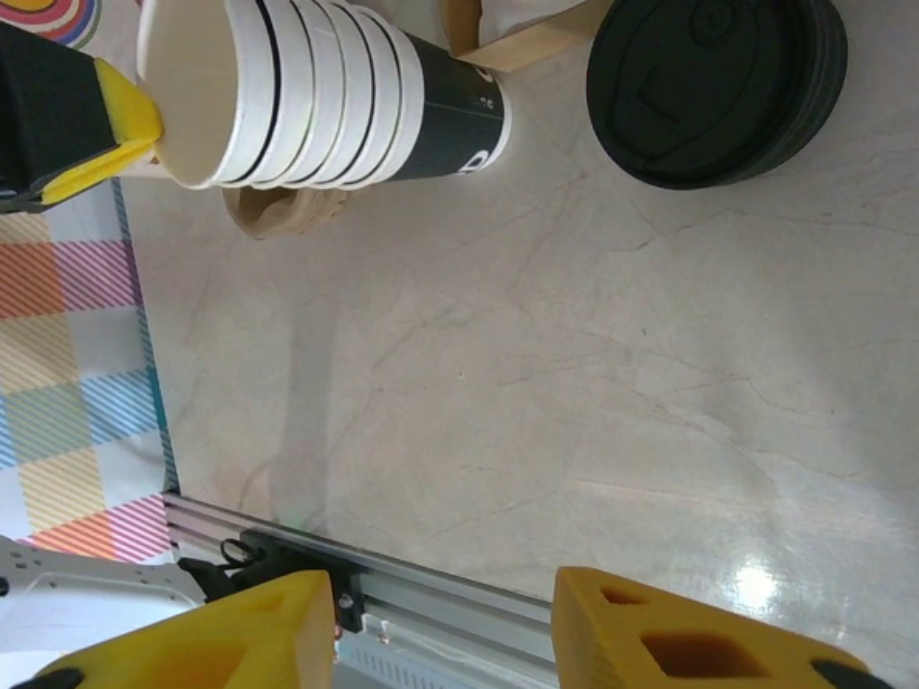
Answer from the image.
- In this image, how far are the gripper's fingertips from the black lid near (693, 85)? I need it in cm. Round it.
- Roughly 22 cm.
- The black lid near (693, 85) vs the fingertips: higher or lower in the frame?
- Higher.
